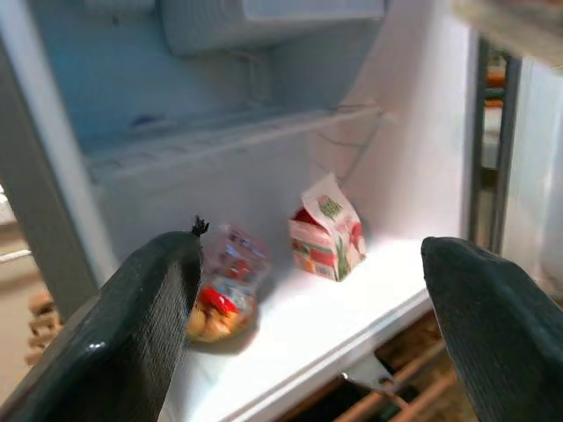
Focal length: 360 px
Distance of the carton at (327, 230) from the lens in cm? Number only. 39.5
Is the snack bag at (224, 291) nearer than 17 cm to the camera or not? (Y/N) N.
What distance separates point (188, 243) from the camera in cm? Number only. 8.8
